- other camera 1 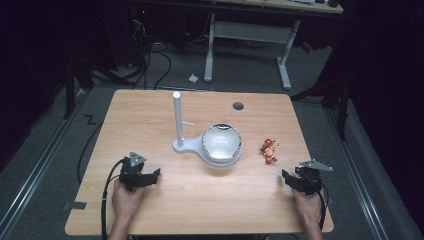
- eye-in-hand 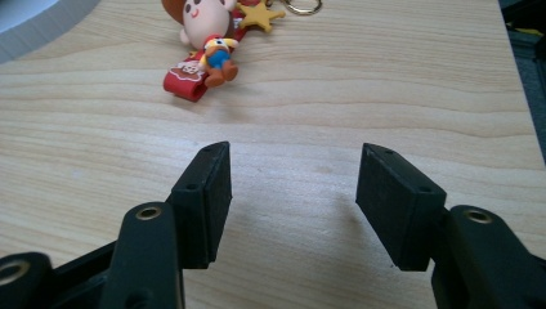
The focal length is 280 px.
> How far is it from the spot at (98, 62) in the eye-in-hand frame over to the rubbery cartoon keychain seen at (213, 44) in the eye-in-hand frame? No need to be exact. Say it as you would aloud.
three inches
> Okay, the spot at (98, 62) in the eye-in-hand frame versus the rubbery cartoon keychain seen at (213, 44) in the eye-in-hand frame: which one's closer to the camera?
the rubbery cartoon keychain seen at (213, 44) in the eye-in-hand frame
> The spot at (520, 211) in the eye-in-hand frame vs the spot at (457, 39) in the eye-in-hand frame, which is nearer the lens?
the spot at (520, 211) in the eye-in-hand frame
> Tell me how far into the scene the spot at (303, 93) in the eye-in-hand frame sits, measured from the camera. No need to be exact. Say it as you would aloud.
six inches
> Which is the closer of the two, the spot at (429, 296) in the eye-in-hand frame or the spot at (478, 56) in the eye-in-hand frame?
the spot at (429, 296) in the eye-in-hand frame
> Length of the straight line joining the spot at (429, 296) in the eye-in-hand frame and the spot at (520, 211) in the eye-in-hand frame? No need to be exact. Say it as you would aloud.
two inches
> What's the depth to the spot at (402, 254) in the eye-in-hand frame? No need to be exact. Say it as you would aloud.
three inches
